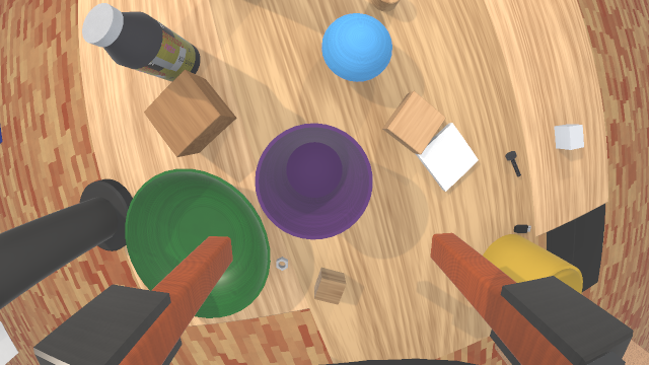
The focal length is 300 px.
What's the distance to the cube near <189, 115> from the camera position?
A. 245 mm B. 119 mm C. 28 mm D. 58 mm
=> A
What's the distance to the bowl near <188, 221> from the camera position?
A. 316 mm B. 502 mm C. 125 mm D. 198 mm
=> A
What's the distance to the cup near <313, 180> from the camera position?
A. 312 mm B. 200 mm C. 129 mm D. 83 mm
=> A
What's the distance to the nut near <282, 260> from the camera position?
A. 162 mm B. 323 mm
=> B
